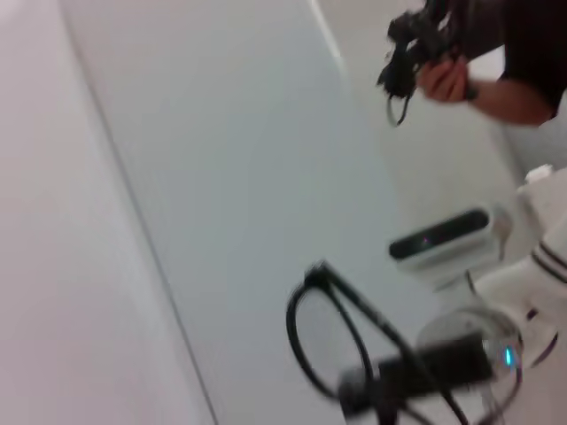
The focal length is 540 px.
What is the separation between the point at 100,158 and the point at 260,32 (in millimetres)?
311

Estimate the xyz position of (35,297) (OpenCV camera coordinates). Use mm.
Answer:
(-266, 91, 599)

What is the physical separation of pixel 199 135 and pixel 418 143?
1.244 m

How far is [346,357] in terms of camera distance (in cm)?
76.0

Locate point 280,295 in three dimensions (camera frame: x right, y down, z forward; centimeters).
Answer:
(0.4, 11.7, 78.5)

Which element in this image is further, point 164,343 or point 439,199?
point 439,199

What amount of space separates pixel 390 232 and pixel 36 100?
0.535 metres

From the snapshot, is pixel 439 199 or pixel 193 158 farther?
pixel 439 199

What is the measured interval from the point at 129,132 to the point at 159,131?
4.8cm

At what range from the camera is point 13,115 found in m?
0.729

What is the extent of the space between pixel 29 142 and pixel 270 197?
334 millimetres

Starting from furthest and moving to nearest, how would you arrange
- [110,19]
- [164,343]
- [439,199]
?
1. [439,199]
2. [110,19]
3. [164,343]

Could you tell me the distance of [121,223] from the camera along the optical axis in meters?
0.789

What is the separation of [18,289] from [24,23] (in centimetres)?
47.8

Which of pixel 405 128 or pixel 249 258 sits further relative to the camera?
pixel 405 128

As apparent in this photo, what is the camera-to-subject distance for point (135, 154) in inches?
33.30

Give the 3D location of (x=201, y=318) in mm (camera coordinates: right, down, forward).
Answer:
(-114, 154, 807)

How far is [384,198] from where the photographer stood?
77.3 cm

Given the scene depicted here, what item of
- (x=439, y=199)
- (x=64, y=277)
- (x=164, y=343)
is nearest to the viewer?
(x=64, y=277)

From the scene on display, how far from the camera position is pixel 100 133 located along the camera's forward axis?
2.752 ft

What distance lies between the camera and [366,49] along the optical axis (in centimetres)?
201.4

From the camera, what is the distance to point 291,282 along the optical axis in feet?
2.569

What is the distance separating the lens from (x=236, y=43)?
83.8 cm
